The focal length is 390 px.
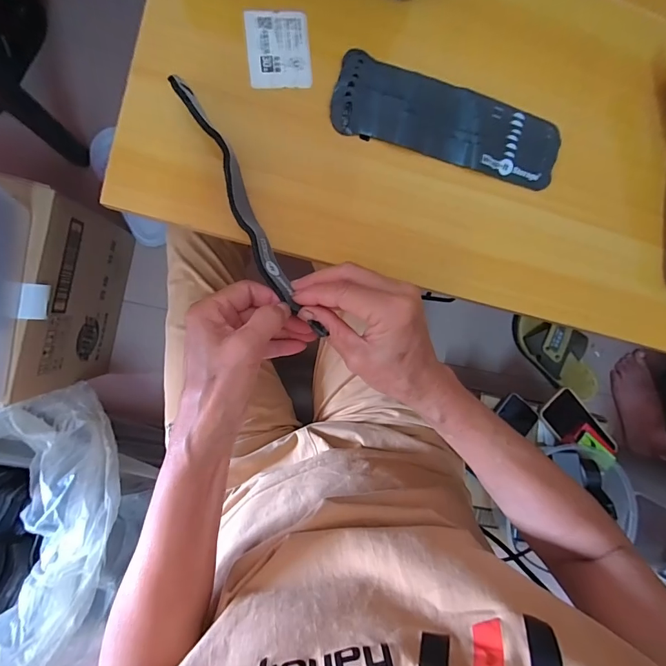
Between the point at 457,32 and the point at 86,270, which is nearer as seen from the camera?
the point at 457,32

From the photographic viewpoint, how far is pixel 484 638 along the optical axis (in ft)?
0.69

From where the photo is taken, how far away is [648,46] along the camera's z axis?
1.215 ft

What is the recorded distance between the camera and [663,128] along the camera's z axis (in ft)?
1.18

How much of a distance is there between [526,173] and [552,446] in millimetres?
556

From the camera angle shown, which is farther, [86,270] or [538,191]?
[86,270]

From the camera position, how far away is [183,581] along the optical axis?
0.858 feet

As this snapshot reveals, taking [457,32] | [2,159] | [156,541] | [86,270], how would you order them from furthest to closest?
1. [2,159]
2. [86,270]
3. [457,32]
4. [156,541]

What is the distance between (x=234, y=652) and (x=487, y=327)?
0.77m

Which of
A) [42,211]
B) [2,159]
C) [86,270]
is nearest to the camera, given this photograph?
[42,211]

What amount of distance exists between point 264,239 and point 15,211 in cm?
36.2

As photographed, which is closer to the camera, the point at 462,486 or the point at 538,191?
the point at 538,191

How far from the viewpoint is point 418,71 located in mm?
323

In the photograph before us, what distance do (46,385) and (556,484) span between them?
643 millimetres

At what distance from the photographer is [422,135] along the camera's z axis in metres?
0.33

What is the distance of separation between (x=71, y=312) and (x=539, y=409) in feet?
2.62

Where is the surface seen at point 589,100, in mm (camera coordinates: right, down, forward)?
(237, -215, 357)

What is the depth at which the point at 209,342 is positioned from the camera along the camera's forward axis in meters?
0.25

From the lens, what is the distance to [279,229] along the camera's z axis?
310 mm

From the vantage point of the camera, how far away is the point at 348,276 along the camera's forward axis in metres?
0.26

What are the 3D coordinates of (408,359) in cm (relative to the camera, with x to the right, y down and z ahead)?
(5.1, 1.7, 25.8)

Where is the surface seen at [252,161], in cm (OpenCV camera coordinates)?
(-6.4, -13.5, 30.4)

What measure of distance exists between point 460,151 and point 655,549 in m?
1.23
